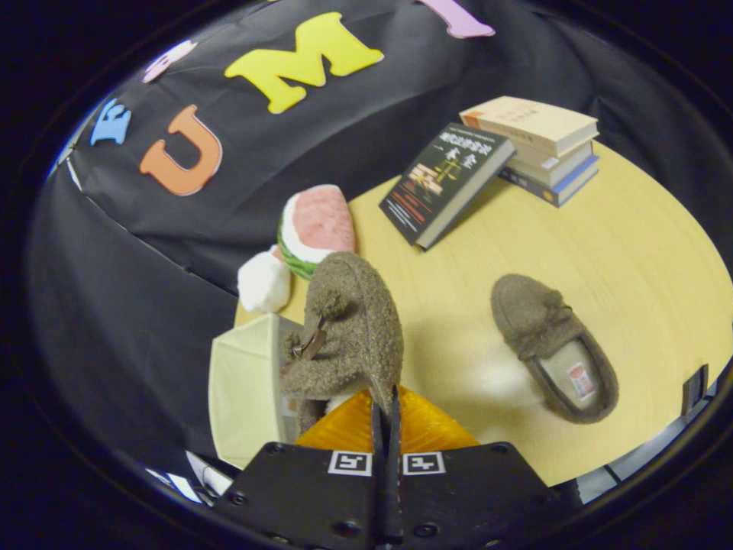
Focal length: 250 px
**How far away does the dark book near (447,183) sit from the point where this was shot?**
37.9 centimetres.

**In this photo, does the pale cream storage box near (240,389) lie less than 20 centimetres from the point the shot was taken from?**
No.

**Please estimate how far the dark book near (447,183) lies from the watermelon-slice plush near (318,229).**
25.4 centimetres.

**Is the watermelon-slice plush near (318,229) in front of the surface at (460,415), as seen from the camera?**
No.

